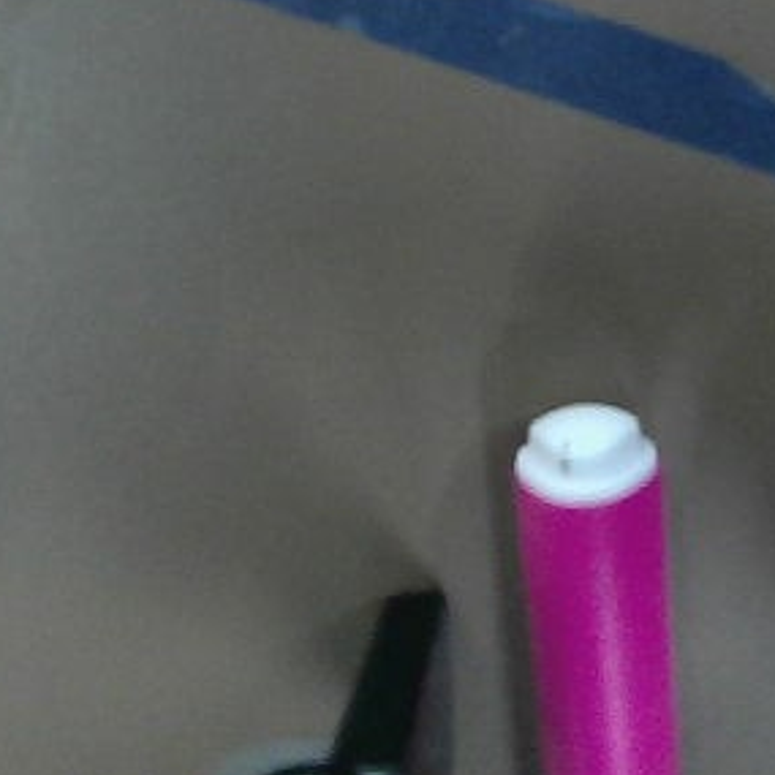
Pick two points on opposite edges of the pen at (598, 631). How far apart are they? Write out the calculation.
Physical span ≈ 1.5 cm
Endpoints: (528, 635), (669, 627)
Apparent span = √((669 - 528)² + (635 - 627)²) = 141 px
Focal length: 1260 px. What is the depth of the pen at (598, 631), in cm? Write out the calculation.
Distance = focal length × physical span / apparent span = 1260 × 1.5 / 141 = 13.4 cm
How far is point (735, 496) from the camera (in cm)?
14.5
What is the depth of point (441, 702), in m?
0.14
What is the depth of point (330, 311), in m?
0.14
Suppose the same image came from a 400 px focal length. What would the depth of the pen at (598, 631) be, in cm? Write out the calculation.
Distance = focal length × physical span / apparent span = 400 × 1.5 / 141 = 4.3 cm
